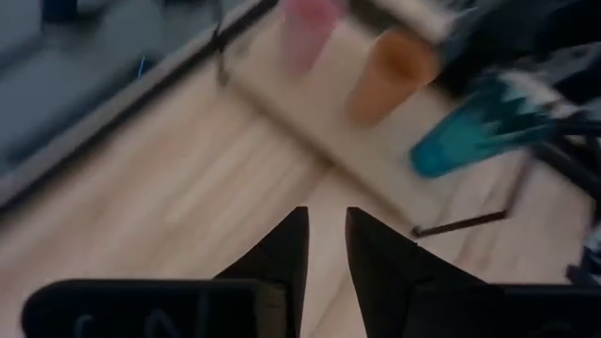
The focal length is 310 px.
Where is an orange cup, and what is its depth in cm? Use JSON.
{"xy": [401, 69], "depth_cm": 39.8}
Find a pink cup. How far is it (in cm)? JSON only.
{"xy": [312, 15], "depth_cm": 40.7}
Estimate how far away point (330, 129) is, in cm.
46.4
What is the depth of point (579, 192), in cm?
59.6
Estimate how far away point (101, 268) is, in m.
0.375
